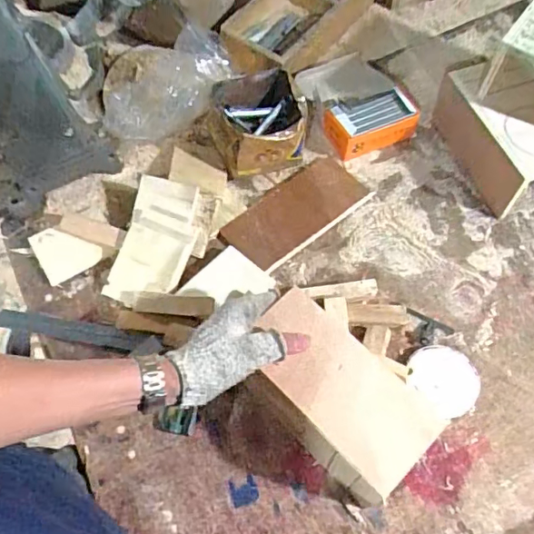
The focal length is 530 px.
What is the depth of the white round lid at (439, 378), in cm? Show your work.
Edge pixels: (416, 350), (474, 406)
Real span ≈ 9.5 cm
Span in pixels = √((474 - 416)² + (406 - 350)²) = 81 px
Depth = focal length × real span / span in pixels = 530 × 9.5 / 81 = 62.2 cm
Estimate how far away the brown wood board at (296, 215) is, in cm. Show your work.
Edge pixels: (240, 252), (348, 172)
Real span ≈ 18.6 cm
Span in pixels = √((348 - 240)² + (252 - 172)²) = 134 px
Depth = focal length × real span / span in pixels = 530 × 18.6 / 134 = 73.6 cm
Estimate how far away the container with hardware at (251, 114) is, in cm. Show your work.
Edge pixels: (257, 73), (257, 174)
Real span ≈ 14.5 cm
Span in pixels = 174 - 73 = 101 px
Depth = focal length × real span / span in pixels = 530 × 14.5 / 101 = 76.1 cm
